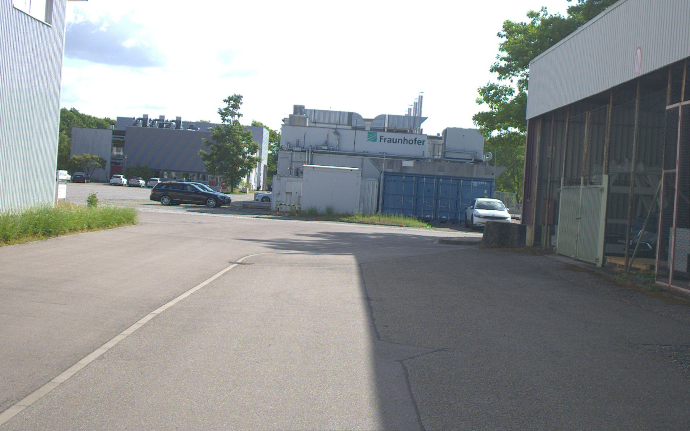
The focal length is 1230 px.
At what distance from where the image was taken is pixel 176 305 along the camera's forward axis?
15500 millimetres

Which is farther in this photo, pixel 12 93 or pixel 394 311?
pixel 12 93

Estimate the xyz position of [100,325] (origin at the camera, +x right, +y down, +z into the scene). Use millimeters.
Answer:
(-2525, 1186, 12811)

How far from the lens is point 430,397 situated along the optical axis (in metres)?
9.36

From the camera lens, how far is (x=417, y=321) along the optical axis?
14629mm

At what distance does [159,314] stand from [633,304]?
783cm

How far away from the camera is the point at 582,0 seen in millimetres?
42726

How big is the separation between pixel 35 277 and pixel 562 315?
7416 mm

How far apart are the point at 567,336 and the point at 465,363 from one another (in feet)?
9.62

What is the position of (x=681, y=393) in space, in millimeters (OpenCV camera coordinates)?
(2763, 1480, 10041)

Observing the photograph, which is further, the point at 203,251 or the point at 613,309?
the point at 203,251

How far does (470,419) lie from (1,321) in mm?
5875

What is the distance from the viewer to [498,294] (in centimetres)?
1963

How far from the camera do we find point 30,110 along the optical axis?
109 feet

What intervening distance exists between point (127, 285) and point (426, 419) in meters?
9.99

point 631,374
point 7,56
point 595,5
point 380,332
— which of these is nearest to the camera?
point 631,374

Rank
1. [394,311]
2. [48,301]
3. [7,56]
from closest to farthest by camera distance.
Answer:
[48,301]
[394,311]
[7,56]

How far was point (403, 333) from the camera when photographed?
1332 centimetres

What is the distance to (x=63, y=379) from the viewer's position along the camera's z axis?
377 inches

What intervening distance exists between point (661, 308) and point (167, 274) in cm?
798

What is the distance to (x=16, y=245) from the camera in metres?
23.2

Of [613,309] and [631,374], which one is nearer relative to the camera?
[631,374]

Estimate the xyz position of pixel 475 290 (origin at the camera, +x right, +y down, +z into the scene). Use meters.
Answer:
(2.17, 1.29, 20.15)
